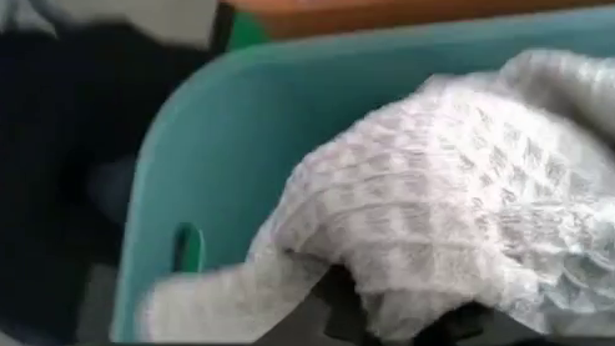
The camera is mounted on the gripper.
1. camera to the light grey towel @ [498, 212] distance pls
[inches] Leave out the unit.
3.3
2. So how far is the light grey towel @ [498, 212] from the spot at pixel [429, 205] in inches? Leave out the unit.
0.6
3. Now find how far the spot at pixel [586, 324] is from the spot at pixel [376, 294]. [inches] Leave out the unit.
2.2
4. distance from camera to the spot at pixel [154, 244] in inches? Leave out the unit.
6.6
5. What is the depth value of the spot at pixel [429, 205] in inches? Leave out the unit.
3.3
